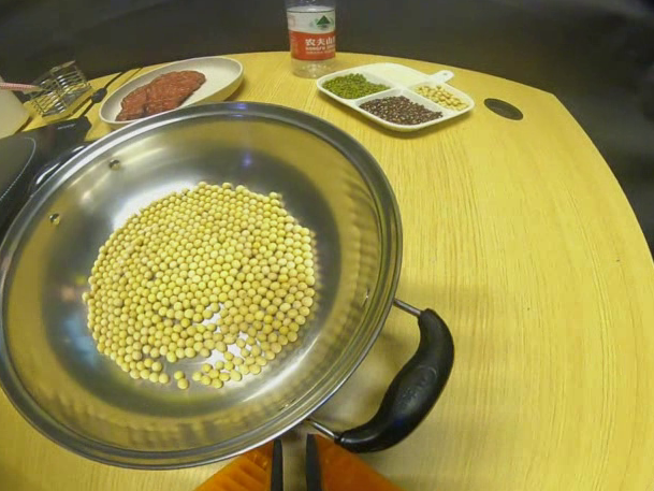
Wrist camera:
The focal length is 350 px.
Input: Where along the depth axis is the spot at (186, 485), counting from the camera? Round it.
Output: The distance between the lens and the spot at (186, 485) is 0.15 m.
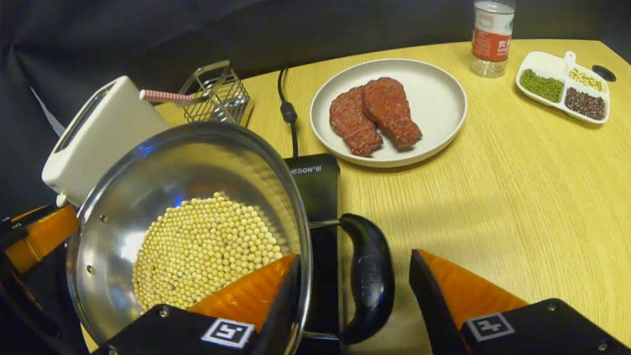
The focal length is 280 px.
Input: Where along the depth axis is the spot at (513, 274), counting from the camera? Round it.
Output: The distance between the lens and the spot at (513, 274) is 0.19 m.
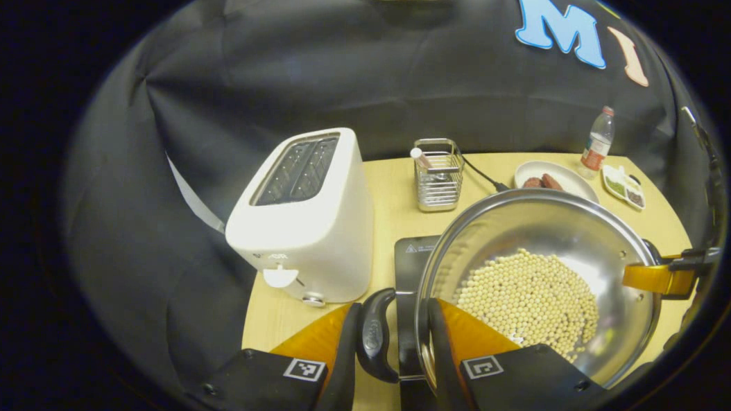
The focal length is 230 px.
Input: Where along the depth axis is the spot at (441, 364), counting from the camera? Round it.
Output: The distance between the lens and the spot at (441, 364) is 0.07 m.
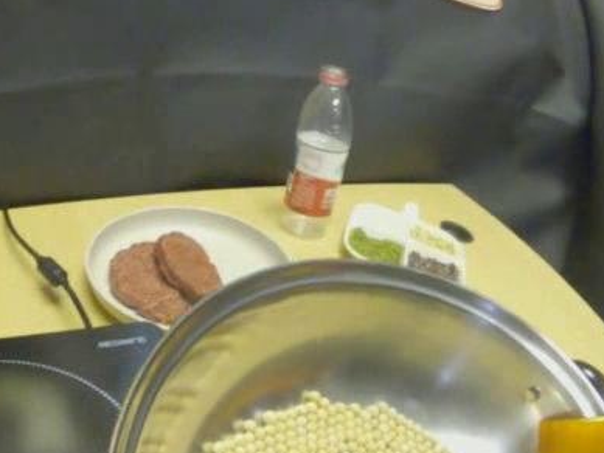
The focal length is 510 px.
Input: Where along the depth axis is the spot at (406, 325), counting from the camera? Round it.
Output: The distance between the lens and the spot at (406, 325) is 0.30 m.
